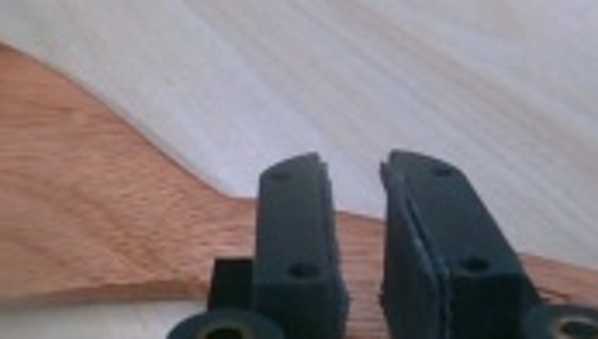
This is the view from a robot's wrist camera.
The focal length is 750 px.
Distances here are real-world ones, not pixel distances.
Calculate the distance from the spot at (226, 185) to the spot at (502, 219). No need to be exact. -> roughly 6 cm
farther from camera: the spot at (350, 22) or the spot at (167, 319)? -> the spot at (350, 22)
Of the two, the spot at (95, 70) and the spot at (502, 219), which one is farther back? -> the spot at (95, 70)
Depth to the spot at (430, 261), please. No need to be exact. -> roughly 8 cm
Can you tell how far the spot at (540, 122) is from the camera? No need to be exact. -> roughly 15 cm
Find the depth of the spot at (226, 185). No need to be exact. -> roughly 16 cm
